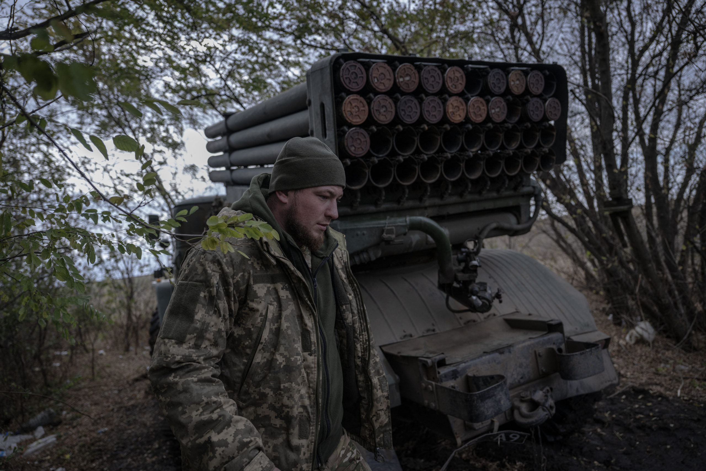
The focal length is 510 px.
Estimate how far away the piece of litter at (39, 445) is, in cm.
498.0
